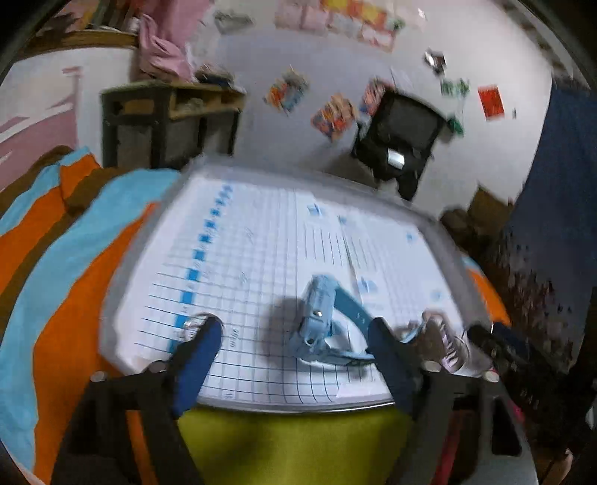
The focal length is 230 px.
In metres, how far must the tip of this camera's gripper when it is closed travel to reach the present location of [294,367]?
0.038

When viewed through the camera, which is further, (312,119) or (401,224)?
(312,119)

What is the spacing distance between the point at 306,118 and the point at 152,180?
5.276 feet

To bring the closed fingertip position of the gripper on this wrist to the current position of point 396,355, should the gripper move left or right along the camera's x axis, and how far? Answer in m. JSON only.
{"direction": "right", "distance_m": 0.040}

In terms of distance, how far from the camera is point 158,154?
2.379 feet

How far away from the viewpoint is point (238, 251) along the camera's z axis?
19.2 cm

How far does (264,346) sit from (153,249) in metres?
0.112

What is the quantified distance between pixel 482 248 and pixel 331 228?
1.199 m

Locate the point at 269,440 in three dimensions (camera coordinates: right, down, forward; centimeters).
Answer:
(-1.7, 11.8, 11.5)

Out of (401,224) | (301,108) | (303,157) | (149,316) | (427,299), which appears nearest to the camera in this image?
(149,316)

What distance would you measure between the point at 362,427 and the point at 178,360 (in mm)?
146

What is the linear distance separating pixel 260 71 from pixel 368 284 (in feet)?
6.398

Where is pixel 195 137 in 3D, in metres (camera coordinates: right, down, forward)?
(-0.847, -1.047, 1.631)

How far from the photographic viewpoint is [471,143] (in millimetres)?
1508

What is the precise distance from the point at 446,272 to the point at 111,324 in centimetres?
35.5

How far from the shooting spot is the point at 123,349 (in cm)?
9.6

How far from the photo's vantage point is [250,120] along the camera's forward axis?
1.642 metres

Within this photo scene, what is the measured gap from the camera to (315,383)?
0.445ft

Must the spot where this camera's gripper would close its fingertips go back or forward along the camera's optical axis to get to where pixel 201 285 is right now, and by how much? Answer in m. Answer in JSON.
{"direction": "forward", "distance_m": 0.031}

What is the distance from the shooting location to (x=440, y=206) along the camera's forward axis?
1.972 meters

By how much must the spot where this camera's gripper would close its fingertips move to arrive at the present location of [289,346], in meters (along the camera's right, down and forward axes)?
(-0.003, 0.020, 0.007)

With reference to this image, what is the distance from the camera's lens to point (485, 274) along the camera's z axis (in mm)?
877

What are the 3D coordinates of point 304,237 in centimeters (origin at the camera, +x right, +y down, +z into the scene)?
(1.0, -2.2, 22.8)

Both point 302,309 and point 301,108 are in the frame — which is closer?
point 302,309

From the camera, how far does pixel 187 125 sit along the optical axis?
143.1 cm

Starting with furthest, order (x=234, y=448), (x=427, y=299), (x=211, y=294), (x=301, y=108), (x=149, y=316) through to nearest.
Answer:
(x=301, y=108), (x=427, y=299), (x=211, y=294), (x=149, y=316), (x=234, y=448)
